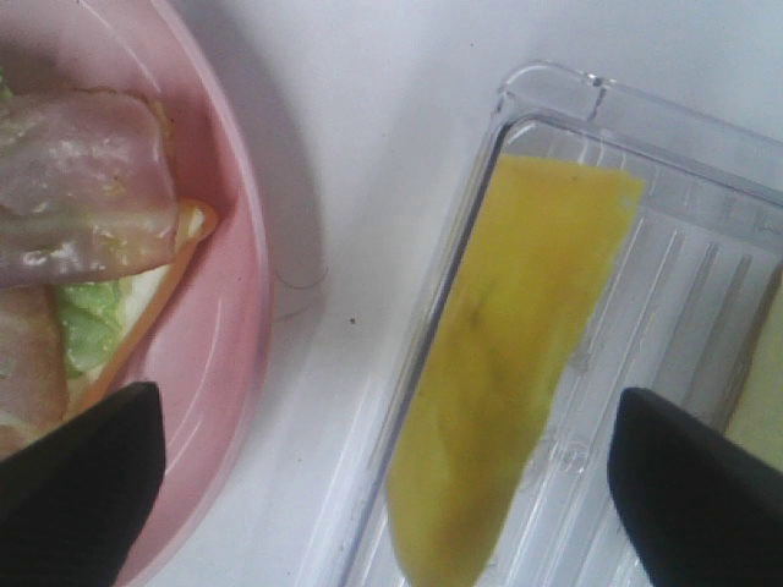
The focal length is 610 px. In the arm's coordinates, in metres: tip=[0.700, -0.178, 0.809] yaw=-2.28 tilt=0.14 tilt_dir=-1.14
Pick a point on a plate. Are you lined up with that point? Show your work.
Plate: at (204, 349)
Where the gripper would land: (375, 326)
Error right in the picture: about -0.049 m
Error up in the picture: about -0.005 m
Picture right, in the arm's axes = (cos(yaw), sin(yaw)) = (cos(-2.28), sin(-2.28)) = (-0.651, -0.759)
Picture up, in the arm's axes = (-sin(yaw), cos(yaw)) = (0.759, -0.651)
Move = error right * picture right + error up * picture up = -0.049 * (-0.651, -0.759) + (-0.005) * (0.759, -0.651) = (0.028, 0.040) m
New position = tip + move = (0.700, -0.178) + (0.028, 0.040) = (0.728, -0.138) m
Length of the move = sqrt(0.028^2 + 0.040^2) = 0.049 m
Lined up (within 0.02 m)? 0.049 >= 0.02, so no
